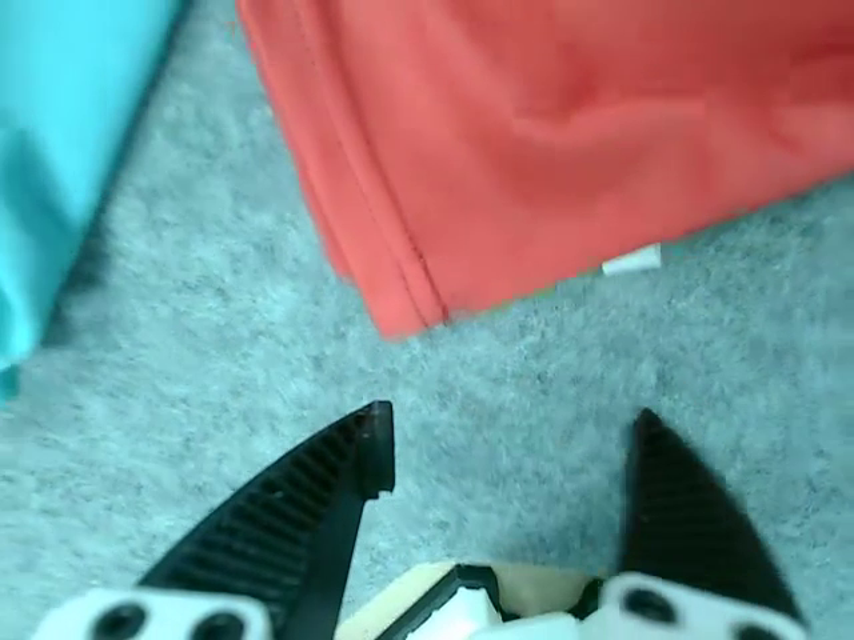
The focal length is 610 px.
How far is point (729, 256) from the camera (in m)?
0.166
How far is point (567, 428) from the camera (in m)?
0.190
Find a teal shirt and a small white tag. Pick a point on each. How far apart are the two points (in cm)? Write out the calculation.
Teal shirt: at (68, 160), depth ≈ 14.3 cm
Small white tag: at (631, 262), depth ≈ 16.6 cm
Difference in the image plane ≈ 14.2 cm
Depth difference = 16.6 − 14.3 = 2.3 cm
Straight-line distance = √(difference in the image plane² + depth difference²) = √(14.2² + 2.3²) = 14.4 cm
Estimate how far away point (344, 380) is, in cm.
18.1
